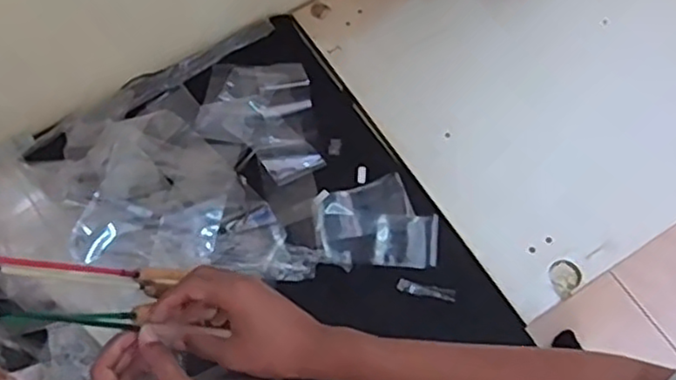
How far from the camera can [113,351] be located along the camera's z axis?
51.1 cm

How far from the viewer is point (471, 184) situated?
1.077 m

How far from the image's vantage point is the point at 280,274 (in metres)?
0.719

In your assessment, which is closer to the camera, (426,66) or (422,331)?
(422,331)

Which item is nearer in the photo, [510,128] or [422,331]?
[422,331]

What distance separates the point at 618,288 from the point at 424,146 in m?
0.621

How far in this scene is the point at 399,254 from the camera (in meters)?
0.735

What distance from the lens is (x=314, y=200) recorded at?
0.764 metres

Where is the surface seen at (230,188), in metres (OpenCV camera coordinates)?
(-0.119, -0.001, 0.747)

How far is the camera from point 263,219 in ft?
2.406

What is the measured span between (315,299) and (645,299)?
93.8cm

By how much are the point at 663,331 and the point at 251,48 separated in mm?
1051

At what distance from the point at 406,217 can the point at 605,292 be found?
0.831 m

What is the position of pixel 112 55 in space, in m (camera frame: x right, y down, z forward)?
(-0.267, -0.159, 0.800)

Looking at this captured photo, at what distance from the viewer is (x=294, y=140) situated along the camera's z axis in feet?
2.587

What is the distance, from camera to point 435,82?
1.033 metres

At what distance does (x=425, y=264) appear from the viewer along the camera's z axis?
73.2cm

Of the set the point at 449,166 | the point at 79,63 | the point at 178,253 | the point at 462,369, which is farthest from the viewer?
the point at 449,166

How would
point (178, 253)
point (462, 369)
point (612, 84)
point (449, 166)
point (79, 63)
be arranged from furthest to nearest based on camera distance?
point (449, 166) → point (612, 84) → point (79, 63) → point (178, 253) → point (462, 369)

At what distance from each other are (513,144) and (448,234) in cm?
33.9

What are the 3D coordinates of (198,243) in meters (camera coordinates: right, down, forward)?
(-0.148, 0.057, 0.715)

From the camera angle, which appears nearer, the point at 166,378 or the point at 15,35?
the point at 166,378

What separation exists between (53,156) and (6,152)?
0.069 m
